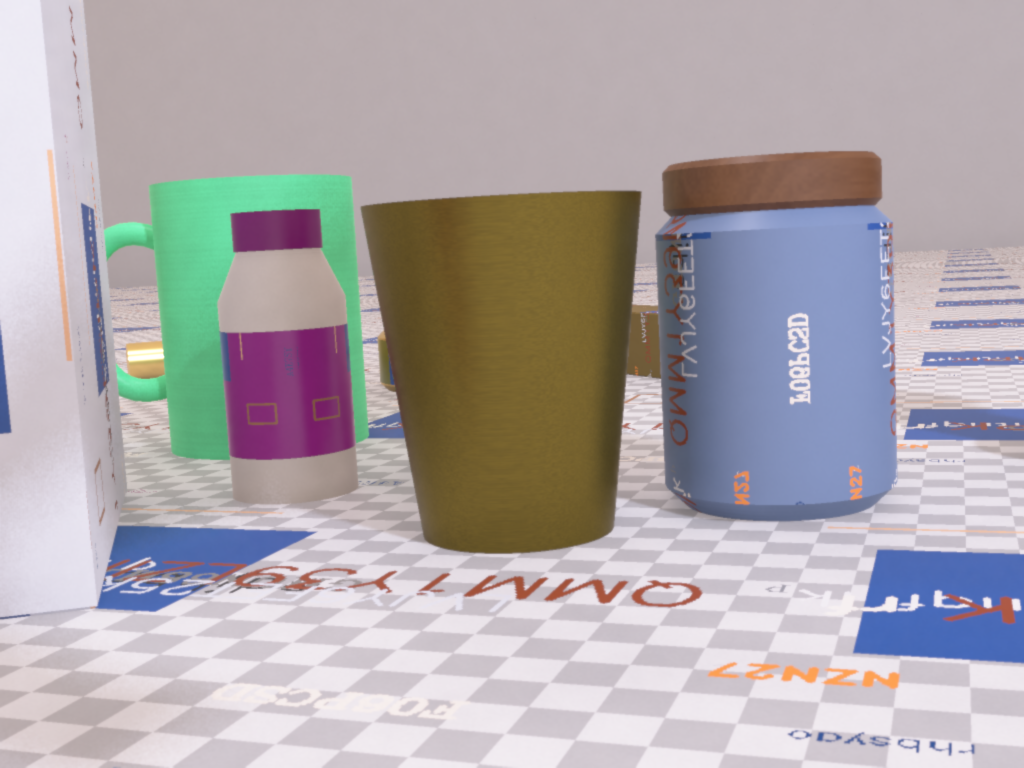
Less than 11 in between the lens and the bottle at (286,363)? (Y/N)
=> N
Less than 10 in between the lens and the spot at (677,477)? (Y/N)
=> N
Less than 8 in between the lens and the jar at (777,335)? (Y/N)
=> N
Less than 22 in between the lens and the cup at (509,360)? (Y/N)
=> Y
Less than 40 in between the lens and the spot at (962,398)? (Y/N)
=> Y
